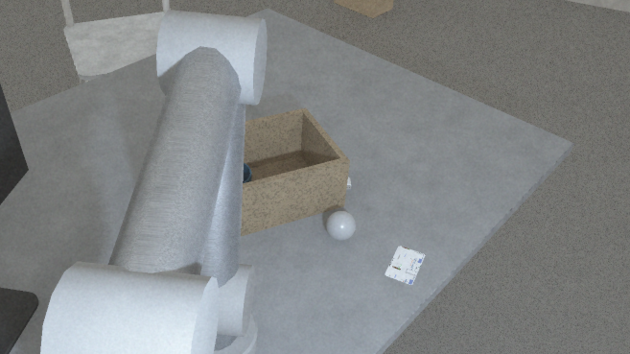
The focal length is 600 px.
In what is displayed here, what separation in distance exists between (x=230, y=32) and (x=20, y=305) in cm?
61.3

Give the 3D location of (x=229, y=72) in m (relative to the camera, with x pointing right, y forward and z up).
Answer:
(-0.099, 0.700, 0.122)

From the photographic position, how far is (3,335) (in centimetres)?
94.0

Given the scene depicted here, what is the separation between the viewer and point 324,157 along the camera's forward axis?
1.240 metres

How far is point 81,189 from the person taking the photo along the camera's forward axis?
4.044 ft

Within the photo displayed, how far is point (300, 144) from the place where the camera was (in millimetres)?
1339

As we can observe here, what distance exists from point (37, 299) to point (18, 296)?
0.033 metres

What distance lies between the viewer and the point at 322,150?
123.9 centimetres

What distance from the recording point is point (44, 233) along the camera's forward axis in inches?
44.49

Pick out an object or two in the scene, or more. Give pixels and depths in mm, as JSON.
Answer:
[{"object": "card", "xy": [405, 265], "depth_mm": 1121}, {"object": "ball", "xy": [340, 225], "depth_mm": 1126}]

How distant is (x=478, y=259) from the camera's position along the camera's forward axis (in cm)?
214.1

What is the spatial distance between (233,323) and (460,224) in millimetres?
568

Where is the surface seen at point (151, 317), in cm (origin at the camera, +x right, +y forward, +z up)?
(-12.7, 45.9, -10.9)

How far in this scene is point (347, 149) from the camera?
1395mm
